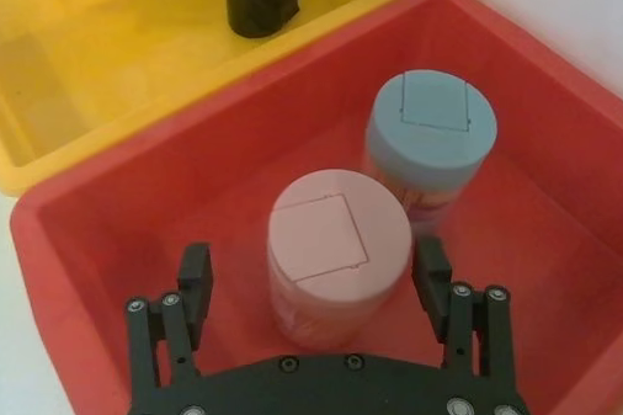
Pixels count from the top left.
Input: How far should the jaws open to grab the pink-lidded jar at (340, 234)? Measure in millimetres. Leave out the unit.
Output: 47
